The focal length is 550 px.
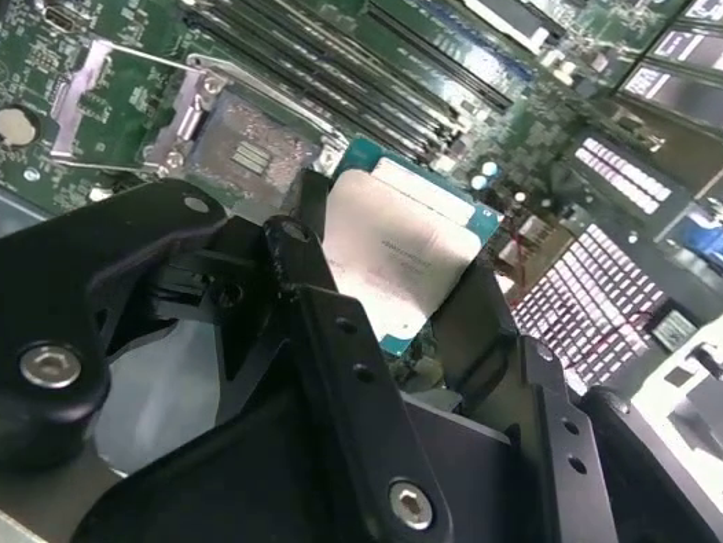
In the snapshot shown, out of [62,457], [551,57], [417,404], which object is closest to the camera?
[62,457]

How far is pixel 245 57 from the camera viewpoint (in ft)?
0.893

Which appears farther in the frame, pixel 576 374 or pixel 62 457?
pixel 576 374

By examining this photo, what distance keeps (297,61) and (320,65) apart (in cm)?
1.2

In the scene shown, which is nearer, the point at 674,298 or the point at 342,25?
the point at 674,298

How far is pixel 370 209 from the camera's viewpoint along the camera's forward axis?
0.138 metres

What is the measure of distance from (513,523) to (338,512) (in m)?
0.029

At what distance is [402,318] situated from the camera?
0.154m

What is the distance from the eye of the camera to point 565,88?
0.220 m

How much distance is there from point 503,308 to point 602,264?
152 millimetres

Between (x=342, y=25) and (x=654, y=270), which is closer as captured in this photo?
(x=654, y=270)

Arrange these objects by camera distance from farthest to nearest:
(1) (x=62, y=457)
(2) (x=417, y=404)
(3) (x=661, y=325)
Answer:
(3) (x=661, y=325) → (2) (x=417, y=404) → (1) (x=62, y=457)

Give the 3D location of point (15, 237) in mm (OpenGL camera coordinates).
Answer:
(-49, 5, -75)

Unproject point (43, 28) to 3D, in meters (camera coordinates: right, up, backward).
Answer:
(-0.159, 0.121, -0.265)

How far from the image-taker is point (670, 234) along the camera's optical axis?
207 millimetres

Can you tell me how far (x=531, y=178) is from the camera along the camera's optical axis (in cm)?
31.1

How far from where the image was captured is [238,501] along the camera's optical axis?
6.2 cm

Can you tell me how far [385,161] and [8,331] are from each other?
9.3 cm

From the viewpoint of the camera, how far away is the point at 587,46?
27.7cm

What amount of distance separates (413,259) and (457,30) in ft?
0.578

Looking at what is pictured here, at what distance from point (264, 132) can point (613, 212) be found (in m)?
0.183

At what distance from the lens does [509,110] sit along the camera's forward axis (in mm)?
292

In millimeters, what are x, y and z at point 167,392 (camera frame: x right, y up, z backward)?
(-94, -59, -262)
